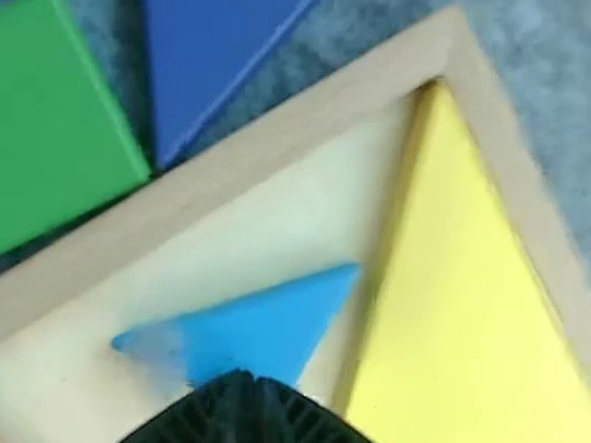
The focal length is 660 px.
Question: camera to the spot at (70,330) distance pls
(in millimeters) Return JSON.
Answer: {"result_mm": 123}

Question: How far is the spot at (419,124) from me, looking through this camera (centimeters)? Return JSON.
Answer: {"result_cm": 12.9}

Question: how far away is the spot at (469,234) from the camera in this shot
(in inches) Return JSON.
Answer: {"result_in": 5.1}

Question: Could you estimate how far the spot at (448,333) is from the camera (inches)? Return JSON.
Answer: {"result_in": 5.1}

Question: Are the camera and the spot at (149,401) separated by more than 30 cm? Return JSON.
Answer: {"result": false}

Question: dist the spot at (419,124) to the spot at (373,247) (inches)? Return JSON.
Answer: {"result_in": 1.0}

